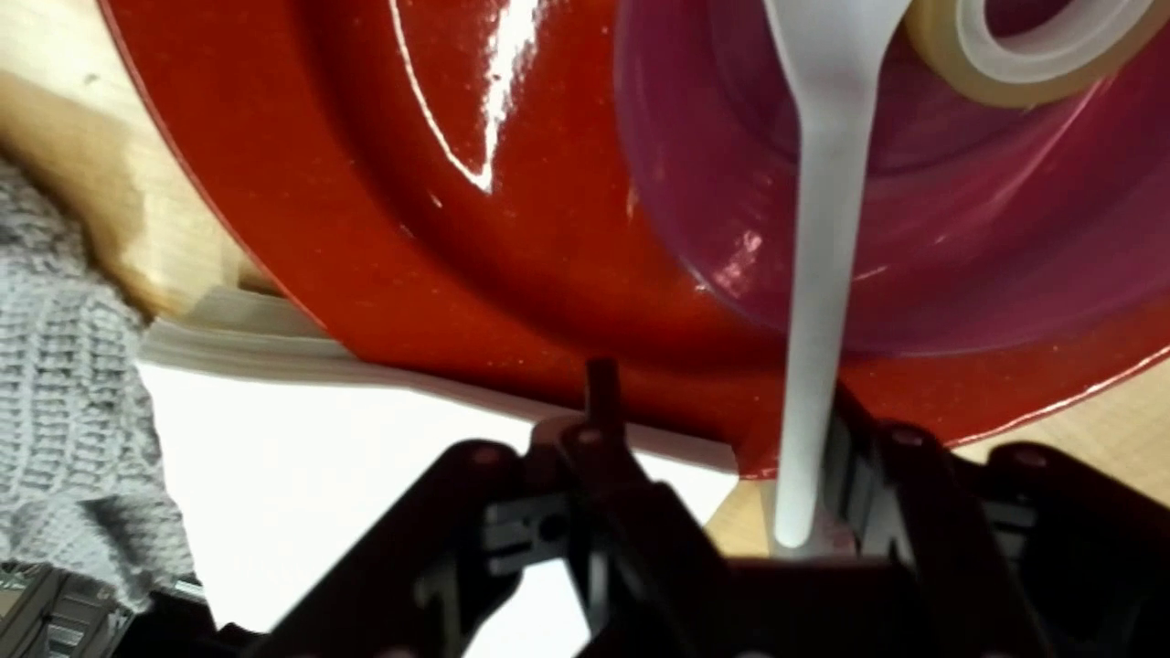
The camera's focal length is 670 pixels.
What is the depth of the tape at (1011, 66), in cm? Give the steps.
Actual size: about 3.8 cm
Edge pixels: (920, 54), (1133, 54)
Apparent size = 1133 - 920 = 213 px
Depth = focal length * actual size / apparent size = 670 * 3.8 / 213 = 12.0 cm
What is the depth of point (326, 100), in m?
0.150
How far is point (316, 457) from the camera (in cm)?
20.0
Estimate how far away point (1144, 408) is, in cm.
20.9
